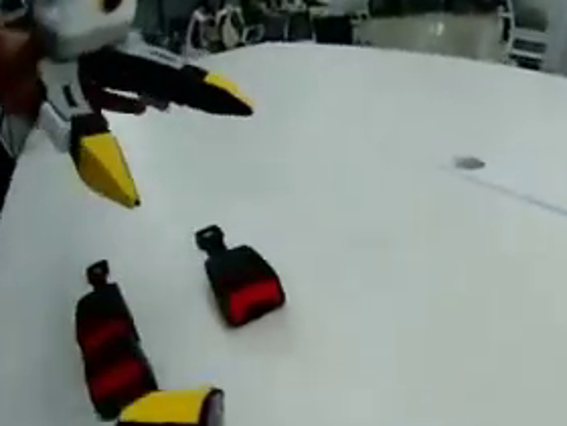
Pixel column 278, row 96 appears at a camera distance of 0.92 metres.
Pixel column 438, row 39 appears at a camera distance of 5.26 metres.
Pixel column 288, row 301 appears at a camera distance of 0.33 metres.
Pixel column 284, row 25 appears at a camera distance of 5.77 metres.
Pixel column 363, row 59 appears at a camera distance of 1.20 metres.
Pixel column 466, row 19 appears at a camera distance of 5.07 metres.
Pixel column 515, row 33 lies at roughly 2.57 metres from the camera.
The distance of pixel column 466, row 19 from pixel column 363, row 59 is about 4.96 metres.
